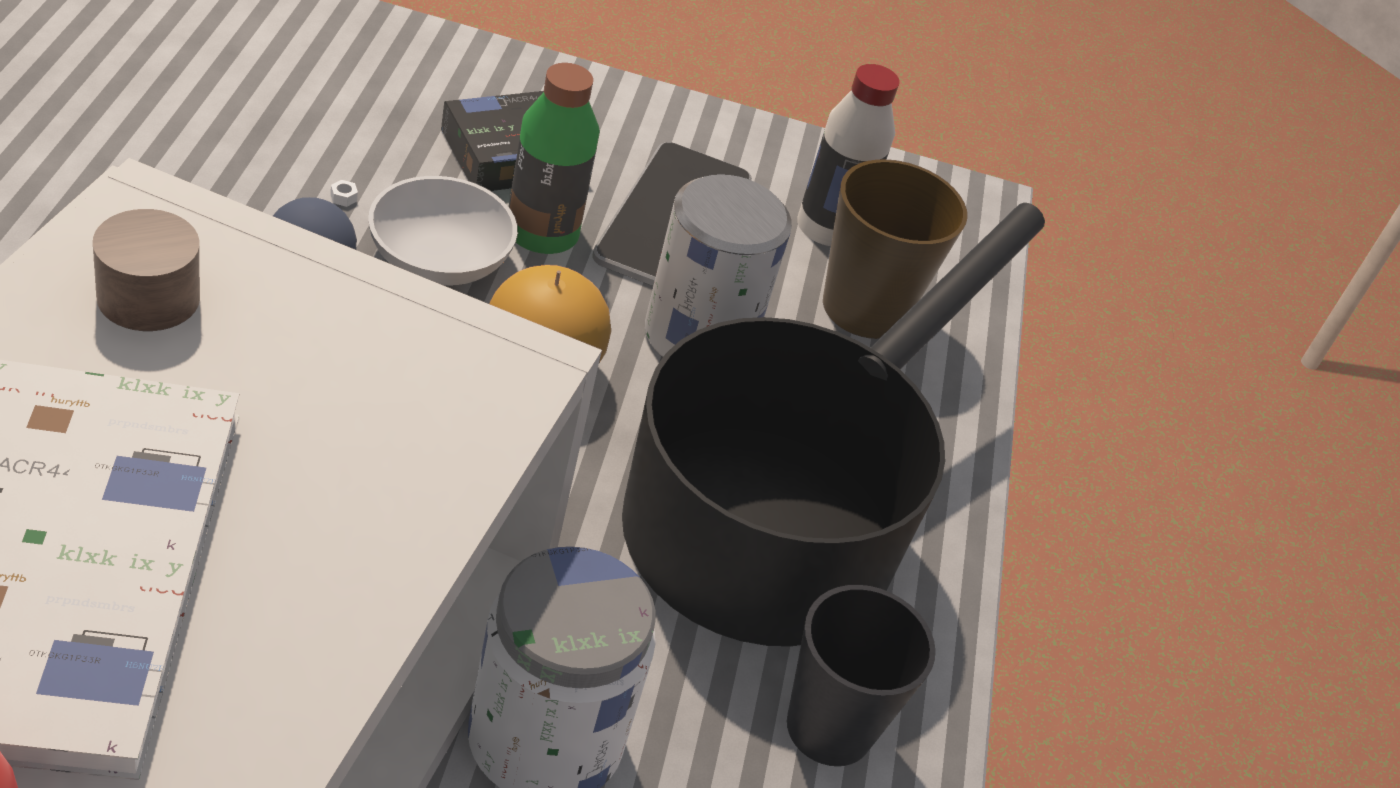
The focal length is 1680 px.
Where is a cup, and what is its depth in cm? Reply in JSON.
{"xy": [879, 260], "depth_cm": 107.7}
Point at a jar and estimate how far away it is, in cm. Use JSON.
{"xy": [561, 670], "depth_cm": 75.9}
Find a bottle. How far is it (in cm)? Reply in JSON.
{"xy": [849, 146], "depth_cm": 113.7}
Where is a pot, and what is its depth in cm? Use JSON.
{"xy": [791, 458], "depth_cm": 103.6}
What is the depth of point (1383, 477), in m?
2.530
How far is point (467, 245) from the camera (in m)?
1.113
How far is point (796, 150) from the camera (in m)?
1.270
